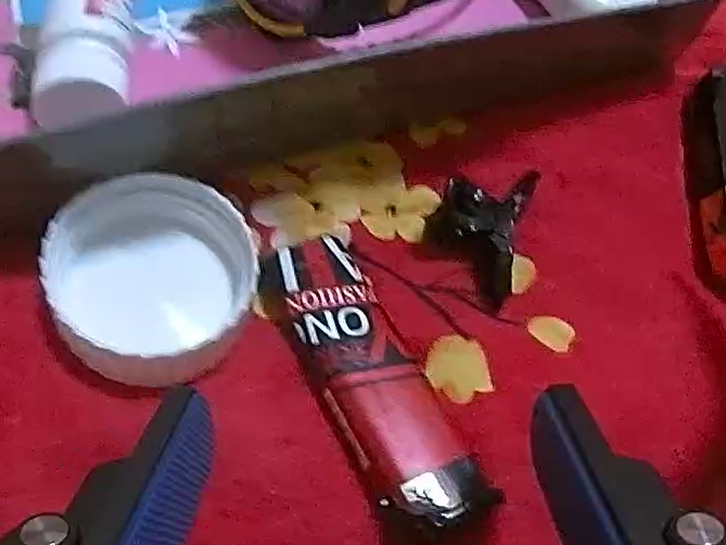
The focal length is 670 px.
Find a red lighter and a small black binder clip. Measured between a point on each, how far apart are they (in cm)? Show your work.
Red lighter: pixel (372, 389), depth ≈ 14.3 cm
Small black binder clip: pixel (484, 215), depth ≈ 17.6 cm
Difference across the image ≈ 4.8 cm
Depth difference = 17.6 − 14.3 = 3.3 cm
Distance = √(difference across the image² + depth difference²) = √(4.8² + 3.3²) = 5.8 cm
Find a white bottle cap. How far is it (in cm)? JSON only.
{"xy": [143, 277], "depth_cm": 15.0}
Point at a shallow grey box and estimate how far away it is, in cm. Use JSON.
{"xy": [384, 87], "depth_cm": 17.0}
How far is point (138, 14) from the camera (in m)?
0.189
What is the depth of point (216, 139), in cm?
15.9
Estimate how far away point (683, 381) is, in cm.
16.6
